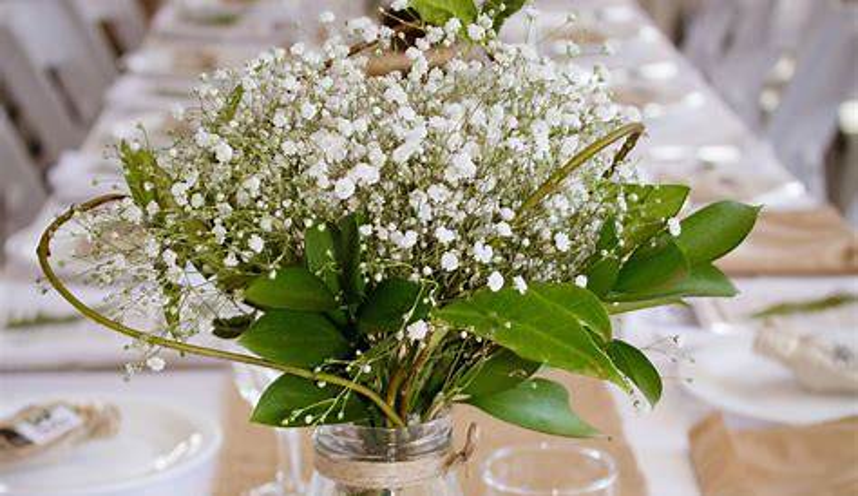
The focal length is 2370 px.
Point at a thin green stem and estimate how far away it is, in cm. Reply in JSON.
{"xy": [178, 343], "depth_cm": 130.9}
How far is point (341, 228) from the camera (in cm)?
130.9
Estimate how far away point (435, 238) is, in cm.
129.9
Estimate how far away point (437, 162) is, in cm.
129.1
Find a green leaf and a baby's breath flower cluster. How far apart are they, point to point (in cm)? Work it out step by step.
Green leaf: pixel (540, 324), depth ~ 124.1 cm
Baby's breath flower cluster: pixel (395, 163), depth ~ 129.6 cm
Offset across the image ~ 11.6 cm
Depth offset = 129.6 - 124.1 = 5.5 cm
Straight-line distance = sqrt(offset across the image**2 + depth offset**2) = sqrt(11.6**2 + 5.5**2) = 12.8 cm
